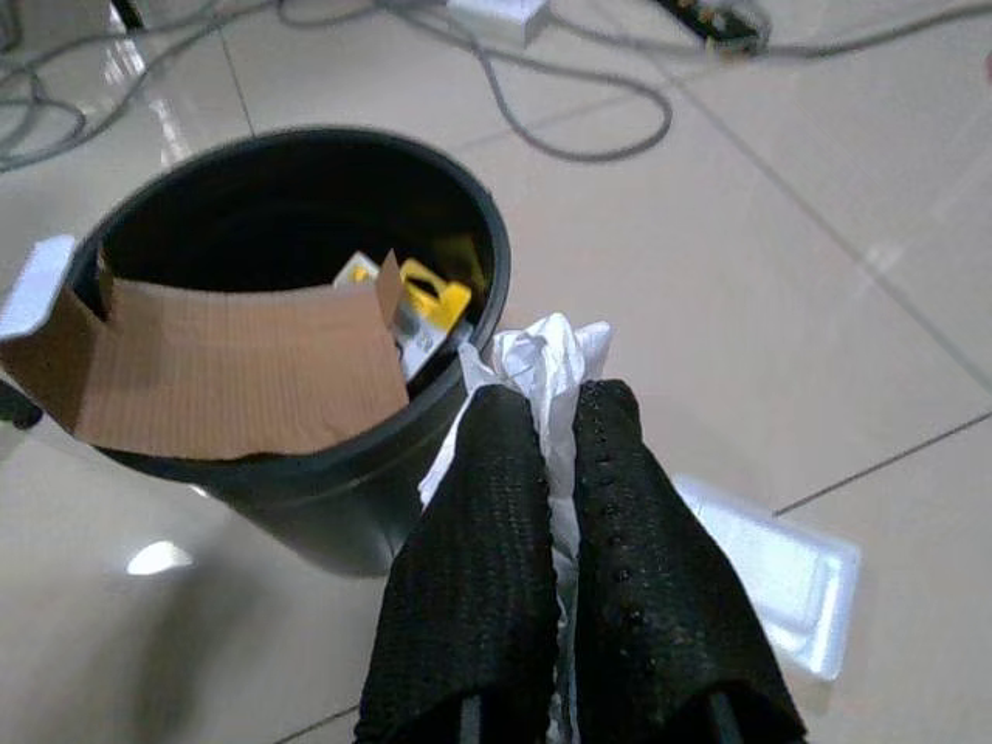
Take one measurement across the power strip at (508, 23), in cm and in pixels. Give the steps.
True size ~ 13.2 cm
Edge pixels: (459, 23), (546, 23)
Size in the image = 546 - 459 = 87 px
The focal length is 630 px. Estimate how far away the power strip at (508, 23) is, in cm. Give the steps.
Depth = focal length * true size / size in the image = 630 * 13.2 / 87 = 95.6 cm
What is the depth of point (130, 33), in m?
1.008
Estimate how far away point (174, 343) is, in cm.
36.6
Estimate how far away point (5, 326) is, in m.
0.254
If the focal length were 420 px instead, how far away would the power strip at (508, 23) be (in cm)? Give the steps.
Depth = focal length * true size / size in the image = 420 * 13.2 / 87 = 63.7 cm
